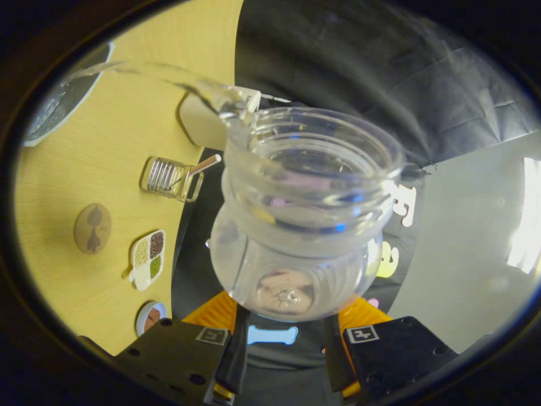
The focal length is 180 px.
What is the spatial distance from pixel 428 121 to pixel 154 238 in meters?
1.492

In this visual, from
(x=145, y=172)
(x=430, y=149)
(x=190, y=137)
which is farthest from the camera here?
(x=430, y=149)

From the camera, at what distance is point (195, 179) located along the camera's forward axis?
411mm

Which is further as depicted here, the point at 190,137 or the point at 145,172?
the point at 190,137

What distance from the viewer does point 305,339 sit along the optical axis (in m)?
0.668

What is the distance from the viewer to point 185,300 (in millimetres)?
624

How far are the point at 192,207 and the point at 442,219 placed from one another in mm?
1564

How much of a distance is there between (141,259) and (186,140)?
36.1 centimetres

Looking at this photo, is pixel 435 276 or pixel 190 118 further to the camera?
pixel 435 276

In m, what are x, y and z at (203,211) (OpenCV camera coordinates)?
(-0.276, 0.036, 0.728)

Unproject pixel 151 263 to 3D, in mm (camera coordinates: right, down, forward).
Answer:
(-288, 157, 351)

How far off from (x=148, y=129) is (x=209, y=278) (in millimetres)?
648

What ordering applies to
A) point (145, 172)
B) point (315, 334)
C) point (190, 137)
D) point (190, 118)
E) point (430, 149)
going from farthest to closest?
point (430, 149) > point (315, 334) > point (190, 137) > point (190, 118) > point (145, 172)

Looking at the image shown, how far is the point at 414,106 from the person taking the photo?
695 millimetres

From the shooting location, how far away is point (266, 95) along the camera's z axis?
34.56 inches

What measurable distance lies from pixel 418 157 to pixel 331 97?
854mm

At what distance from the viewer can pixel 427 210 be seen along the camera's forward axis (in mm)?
1019

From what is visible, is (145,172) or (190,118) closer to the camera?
(145,172)

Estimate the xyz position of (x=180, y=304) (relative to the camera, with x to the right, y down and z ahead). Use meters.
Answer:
(-0.403, 0.489, 0.611)

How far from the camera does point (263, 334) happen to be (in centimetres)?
64.5

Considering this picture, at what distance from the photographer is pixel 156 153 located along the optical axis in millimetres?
326

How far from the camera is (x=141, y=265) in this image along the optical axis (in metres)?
0.308

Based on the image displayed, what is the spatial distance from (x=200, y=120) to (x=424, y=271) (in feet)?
4.941
